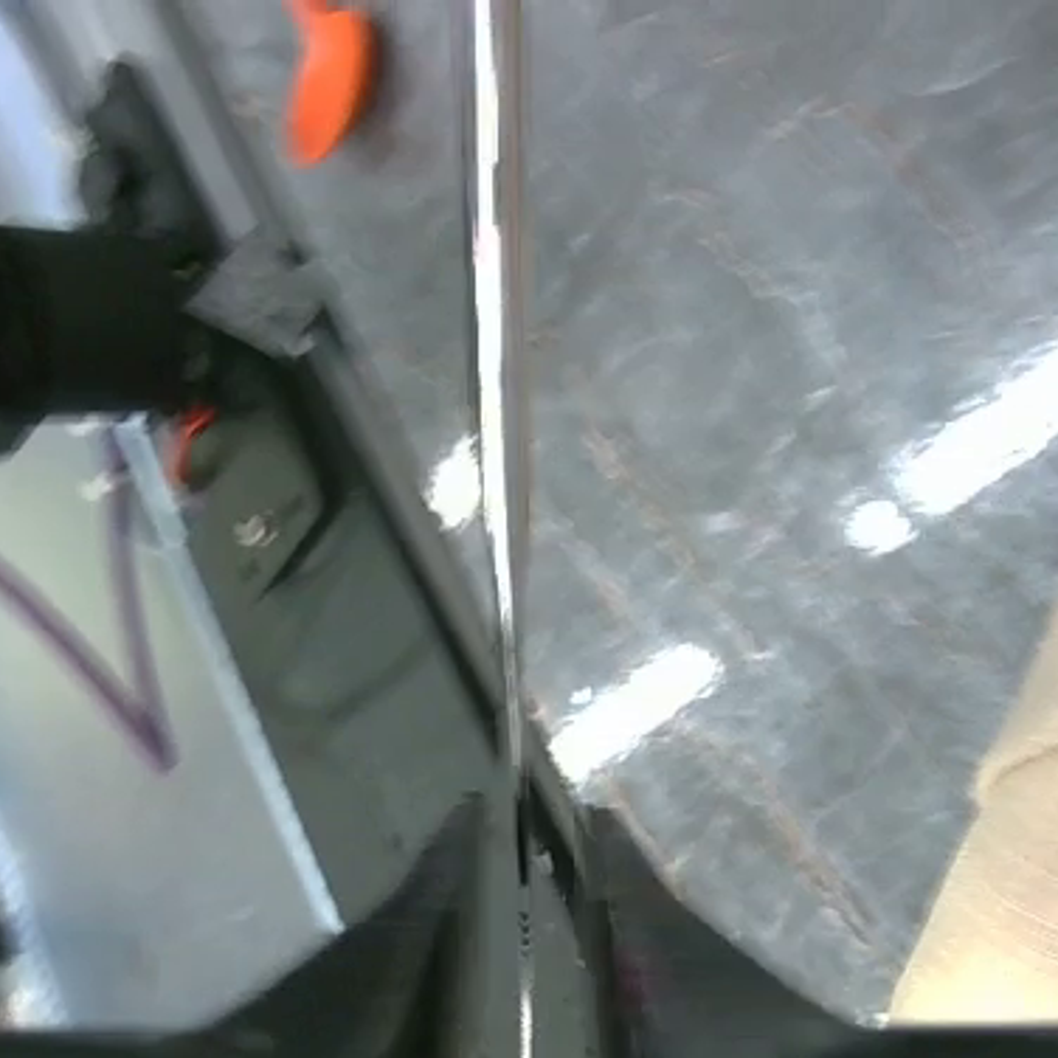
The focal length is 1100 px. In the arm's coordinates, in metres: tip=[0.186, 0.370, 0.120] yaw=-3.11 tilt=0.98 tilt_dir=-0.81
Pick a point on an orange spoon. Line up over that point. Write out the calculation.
Orange spoon: at (336, 71)
Where the gripper would land: (910, 702)
Error right in the picture ≈ -0.170 m
Error up in the picture ≈ 0.154 m
Picture right, in the arm's axes = (cos(yaw), sin(yaw)) = (cos(-3.11), sin(-3.11)) = (-1.000, -0.032)
Picture up, in the arm's axes = (-sin(yaw), cos(yaw)) = (0.032, -1.000)
Move = error right * picture right + error up * picture up = -0.170 * (-1.000, -0.032) + 0.154 * (0.032, -1.000) = (0.175, -0.149) m
Target = tip + move = (0.186, 0.370) + (0.175, -0.149) = (0.361, 0.221) m
Length of the move = sqrt(0.175^2 + (-0.149)^2) = 0.230 m
Lined up before moving (within 0.02 m)? 0.230 >= 0.02, so no
